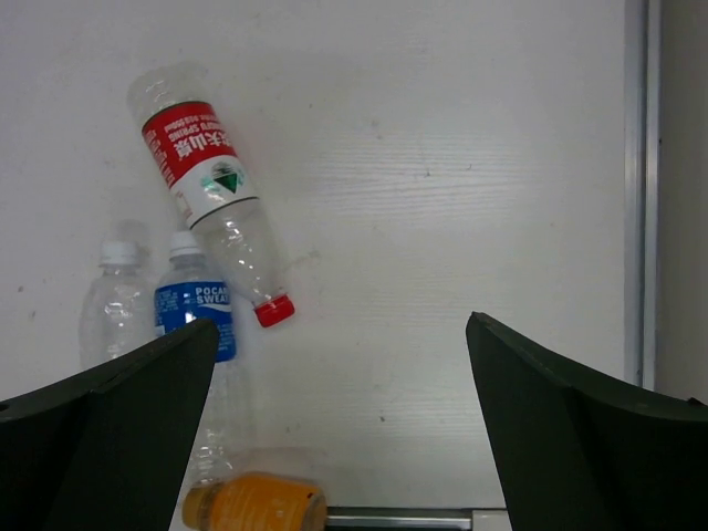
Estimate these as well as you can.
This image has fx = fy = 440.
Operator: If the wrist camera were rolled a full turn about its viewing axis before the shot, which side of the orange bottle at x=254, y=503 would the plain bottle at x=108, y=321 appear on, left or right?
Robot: left
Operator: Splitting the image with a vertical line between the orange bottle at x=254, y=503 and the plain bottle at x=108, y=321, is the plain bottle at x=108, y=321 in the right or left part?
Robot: left
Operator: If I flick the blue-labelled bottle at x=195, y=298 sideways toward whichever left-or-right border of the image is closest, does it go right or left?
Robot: left
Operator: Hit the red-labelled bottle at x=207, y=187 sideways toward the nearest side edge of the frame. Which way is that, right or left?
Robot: left
